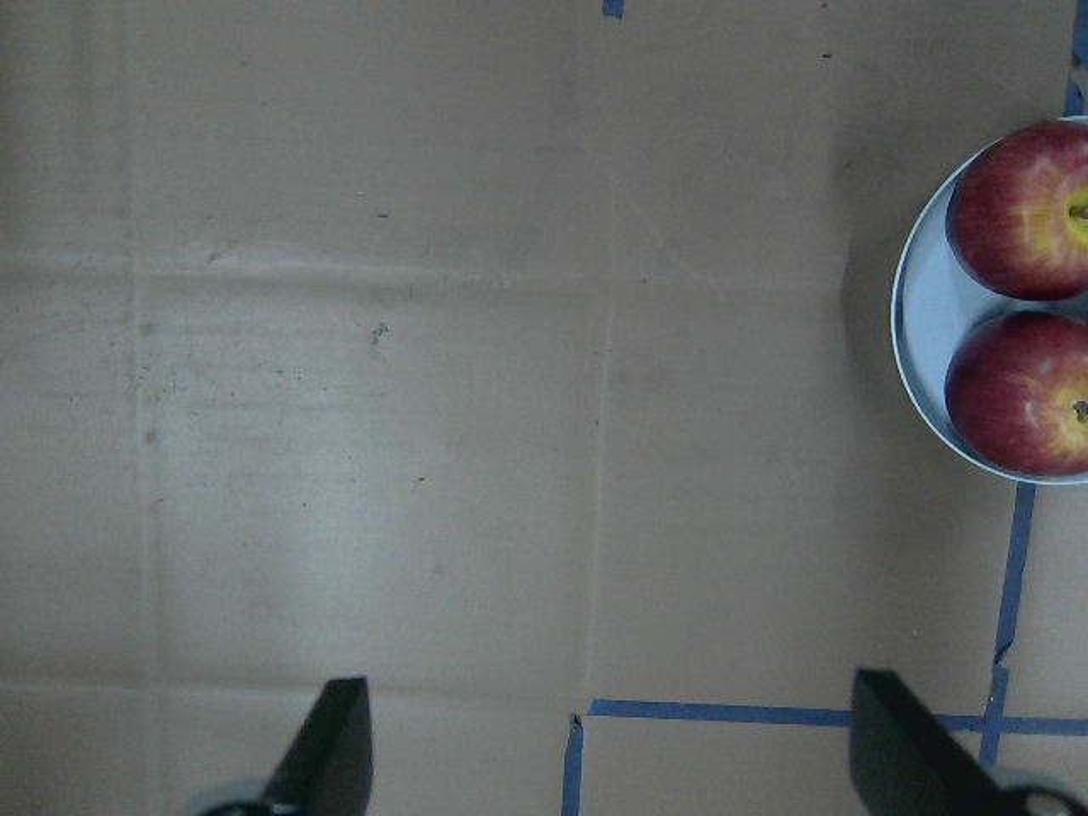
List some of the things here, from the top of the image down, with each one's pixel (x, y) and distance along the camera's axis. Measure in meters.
1. red apple: [1017, 215], 0.337 m
2. white bowl: [934, 303], 0.400 m
3. red apple: [1017, 385], 0.352 m

